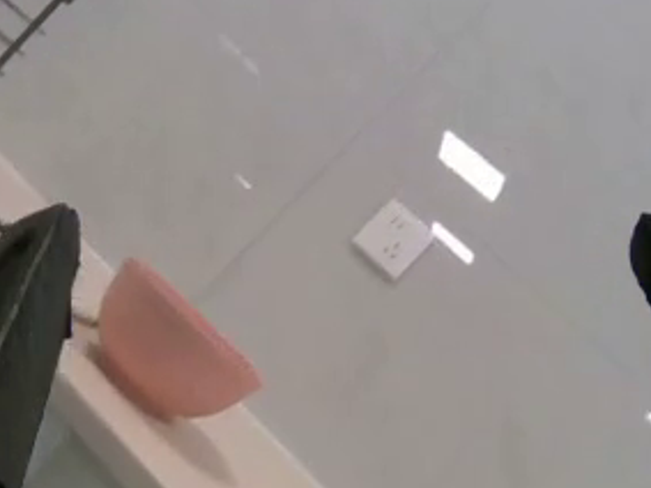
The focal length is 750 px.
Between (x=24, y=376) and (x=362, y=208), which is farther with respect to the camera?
(x=362, y=208)

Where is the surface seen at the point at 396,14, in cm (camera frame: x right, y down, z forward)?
(10.7, -35.3, 116.4)

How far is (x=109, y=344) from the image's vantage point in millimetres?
558

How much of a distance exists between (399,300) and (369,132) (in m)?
0.257

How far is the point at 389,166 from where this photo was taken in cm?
110.6

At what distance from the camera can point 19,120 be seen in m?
1.195

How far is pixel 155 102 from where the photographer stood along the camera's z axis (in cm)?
117.5

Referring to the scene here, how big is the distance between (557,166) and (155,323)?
0.725 m

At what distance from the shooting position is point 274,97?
1.154 meters

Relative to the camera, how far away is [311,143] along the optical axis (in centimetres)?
112.9

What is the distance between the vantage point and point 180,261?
1.107m

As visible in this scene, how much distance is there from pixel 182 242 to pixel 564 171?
56.1 centimetres

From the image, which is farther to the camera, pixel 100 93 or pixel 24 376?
pixel 100 93

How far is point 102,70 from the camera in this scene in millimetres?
1202

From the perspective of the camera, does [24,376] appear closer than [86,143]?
Yes

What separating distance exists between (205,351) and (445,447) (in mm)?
564

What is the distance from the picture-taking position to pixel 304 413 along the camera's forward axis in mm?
1032

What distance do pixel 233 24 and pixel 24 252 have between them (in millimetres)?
1149

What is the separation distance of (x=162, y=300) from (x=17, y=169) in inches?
29.17

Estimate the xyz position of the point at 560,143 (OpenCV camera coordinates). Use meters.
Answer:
(0.333, -0.143, 1.085)

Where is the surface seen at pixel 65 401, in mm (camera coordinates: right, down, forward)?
(-163, 98, 463)
